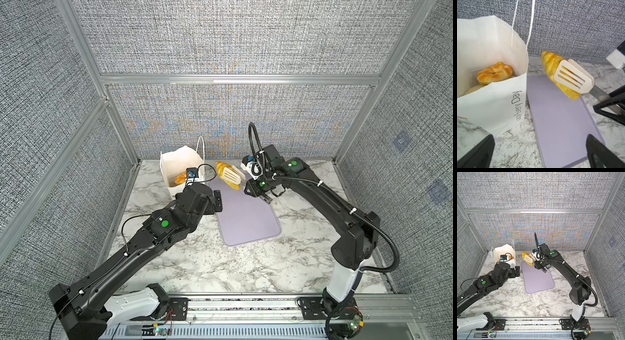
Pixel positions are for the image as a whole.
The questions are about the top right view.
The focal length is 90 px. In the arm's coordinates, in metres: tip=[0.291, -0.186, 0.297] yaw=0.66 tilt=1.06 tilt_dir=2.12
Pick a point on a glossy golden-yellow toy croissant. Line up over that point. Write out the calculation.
Glossy golden-yellow toy croissant: pixel (550, 64)
Going straight down, the gripper lands at: (522, 149)
Offset right in the picture ≈ 0.043 m
Offset up in the picture ≈ 0.163 m
Picture right, in the arm's axes = (cos(yaw), sin(yaw)) = (cos(0.66), sin(0.66)) = (0.790, 0.613)
Picture up, in the arm's axes = (-sin(yaw), cos(yaw)) = (-0.613, 0.790)
Move = offset right * picture right + offset up * picture up = 0.043 * (0.790, 0.613) + 0.163 * (-0.613, 0.790) = (-0.066, 0.155) m
Target = tip + move = (0.291, -0.186) + (-0.066, 0.155) = (0.225, -0.031) m
Length of the move = sqrt((-0.066)^2 + 0.155^2) = 0.168 m
Lined up before the move (within 0.02 m)? 0.168 >= 0.02, so no
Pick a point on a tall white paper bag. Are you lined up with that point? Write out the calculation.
Tall white paper bag: pixel (488, 102)
Going straight down, the gripper lands at: (522, 149)
Offset right in the picture ≈ -0.077 m
Offset up in the picture ≈ 0.059 m
Picture right, in the arm's axes = (cos(yaw), sin(yaw)) = (cos(0.66), sin(0.66)) = (0.790, 0.613)
Picture up, in the arm's axes = (-sin(yaw), cos(yaw)) = (-0.613, 0.790)
Move = offset right * picture right + offset up * picture up = -0.077 * (0.790, 0.613) + 0.059 * (-0.613, 0.790) = (-0.097, -0.001) m
Target = tip + move = (0.291, -0.186) + (-0.097, -0.001) = (0.194, -0.187) m
Length of the move = sqrt((-0.097)^2 + (-0.001)^2) = 0.097 m
Lined up (within 0.02 m)? 0.097 >= 0.02, so no
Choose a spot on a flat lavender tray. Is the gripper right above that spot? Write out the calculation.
Flat lavender tray: pixel (561, 116)
Going straight down, the gripper lands at: (522, 149)
Offset right in the picture ≈ 0.158 m
Offset up in the picture ≈ 0.114 m
Picture right, in the arm's axes = (cos(yaw), sin(yaw)) = (cos(0.66), sin(0.66)) = (0.790, 0.613)
Picture up, in the arm's axes = (-sin(yaw), cos(yaw)) = (-0.613, 0.790)
Move = offset right * picture right + offset up * picture up = 0.158 * (0.790, 0.613) + 0.114 * (-0.613, 0.790) = (0.055, 0.187) m
Target = tip + move = (0.291, -0.186) + (0.055, 0.187) = (0.346, 0.001) m
Length of the move = sqrt(0.055^2 + 0.187^2) = 0.195 m
Lined up (within 0.02 m)? 0.195 >= 0.02, so no
